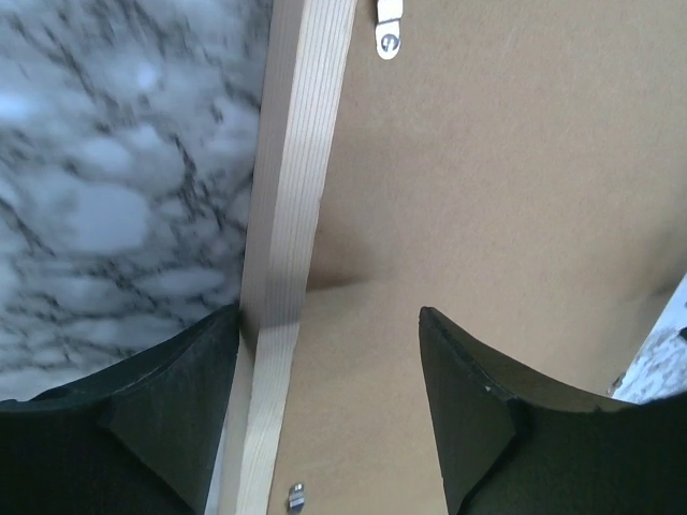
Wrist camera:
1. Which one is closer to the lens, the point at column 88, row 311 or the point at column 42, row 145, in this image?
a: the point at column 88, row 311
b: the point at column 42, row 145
b
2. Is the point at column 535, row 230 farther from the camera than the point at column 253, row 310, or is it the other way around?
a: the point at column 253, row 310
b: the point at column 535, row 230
b
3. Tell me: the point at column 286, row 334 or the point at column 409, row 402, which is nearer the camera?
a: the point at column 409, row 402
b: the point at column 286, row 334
b
